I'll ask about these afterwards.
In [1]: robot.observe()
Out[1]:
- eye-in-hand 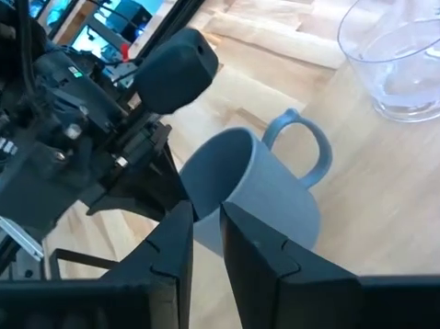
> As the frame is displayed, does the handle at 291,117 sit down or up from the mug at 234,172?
up
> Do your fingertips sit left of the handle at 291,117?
yep
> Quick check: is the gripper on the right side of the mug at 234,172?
nope
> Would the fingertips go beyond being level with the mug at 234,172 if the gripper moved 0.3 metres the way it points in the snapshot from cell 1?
yep
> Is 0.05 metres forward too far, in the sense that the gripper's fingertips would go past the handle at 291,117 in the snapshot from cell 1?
nope
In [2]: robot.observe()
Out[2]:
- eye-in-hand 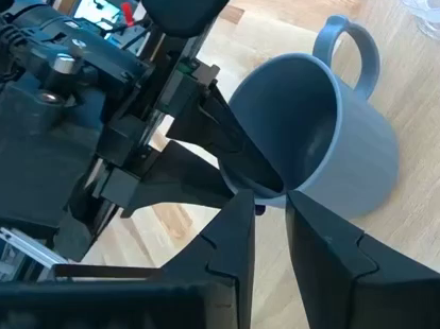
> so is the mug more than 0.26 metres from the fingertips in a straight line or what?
nope
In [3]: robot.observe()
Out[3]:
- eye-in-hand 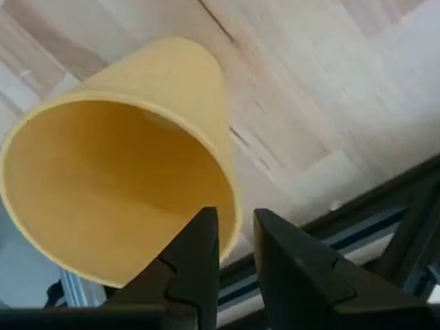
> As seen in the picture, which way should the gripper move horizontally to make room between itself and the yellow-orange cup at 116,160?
right
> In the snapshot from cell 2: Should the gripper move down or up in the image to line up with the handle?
up
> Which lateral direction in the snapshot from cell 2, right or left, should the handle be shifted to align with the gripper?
left
